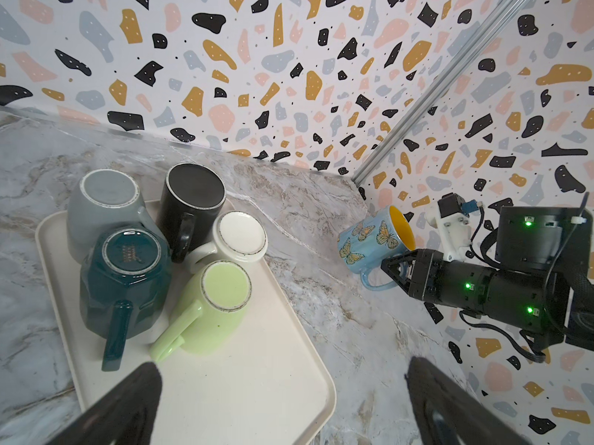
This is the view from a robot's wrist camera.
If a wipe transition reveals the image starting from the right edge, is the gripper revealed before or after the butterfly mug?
after
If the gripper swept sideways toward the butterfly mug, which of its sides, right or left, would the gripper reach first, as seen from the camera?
left
